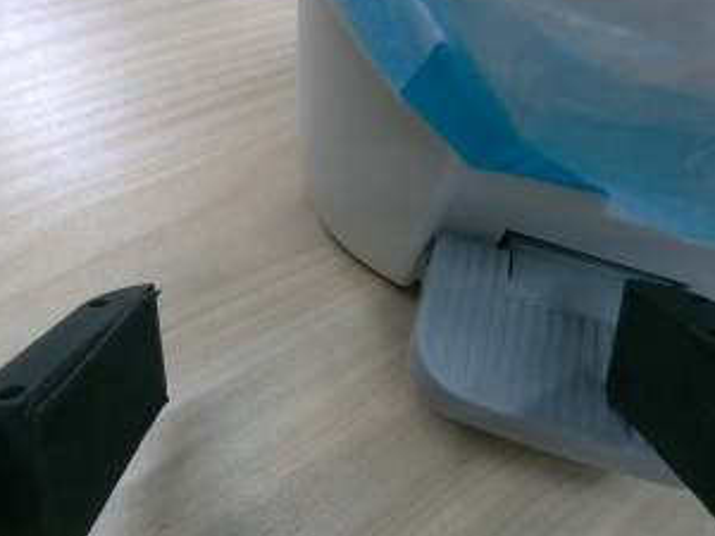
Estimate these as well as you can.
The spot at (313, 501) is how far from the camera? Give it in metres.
Maybe 0.108m.
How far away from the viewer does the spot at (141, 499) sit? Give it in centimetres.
Around 10.4cm.
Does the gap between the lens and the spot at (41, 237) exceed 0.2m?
no
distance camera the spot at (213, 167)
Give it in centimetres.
Looks like 15.9cm.
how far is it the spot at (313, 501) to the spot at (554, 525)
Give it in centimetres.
Close to 5.3cm.
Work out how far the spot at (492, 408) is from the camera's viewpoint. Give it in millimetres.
Somewhere near 100mm.
